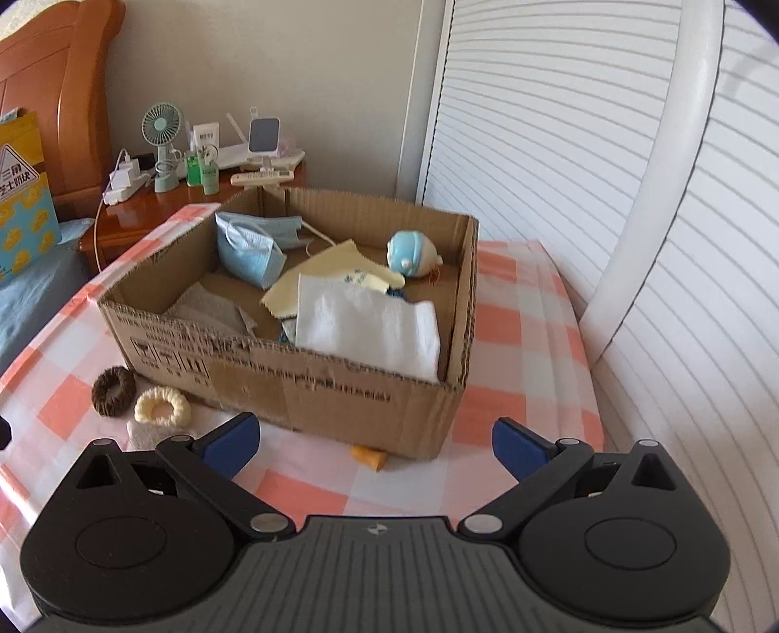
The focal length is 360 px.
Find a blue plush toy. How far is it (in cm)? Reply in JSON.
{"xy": [412, 255], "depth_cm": 33.6}
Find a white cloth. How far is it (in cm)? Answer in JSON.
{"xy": [350, 322], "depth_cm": 26.3}
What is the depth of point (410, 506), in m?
0.205
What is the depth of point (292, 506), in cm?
20.1
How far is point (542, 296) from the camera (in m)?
0.385
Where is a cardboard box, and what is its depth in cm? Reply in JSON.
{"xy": [293, 387], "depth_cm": 20.3}
